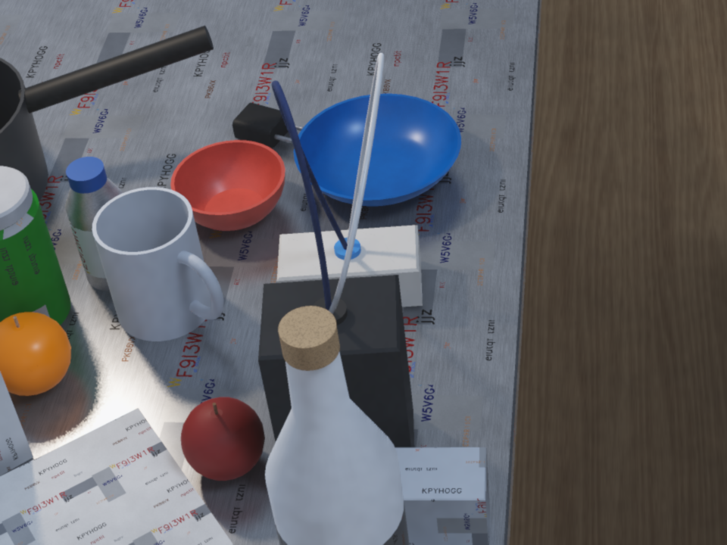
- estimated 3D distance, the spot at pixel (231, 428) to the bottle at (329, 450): 0.26 m
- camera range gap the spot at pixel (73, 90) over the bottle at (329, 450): 0.49 m
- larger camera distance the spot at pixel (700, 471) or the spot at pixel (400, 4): the spot at pixel (700, 471)
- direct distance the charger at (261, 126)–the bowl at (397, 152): 0.13 m
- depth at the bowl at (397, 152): 1.33 m
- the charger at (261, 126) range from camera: 1.35 m
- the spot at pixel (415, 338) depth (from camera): 1.17 m
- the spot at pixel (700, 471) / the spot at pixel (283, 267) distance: 1.11 m
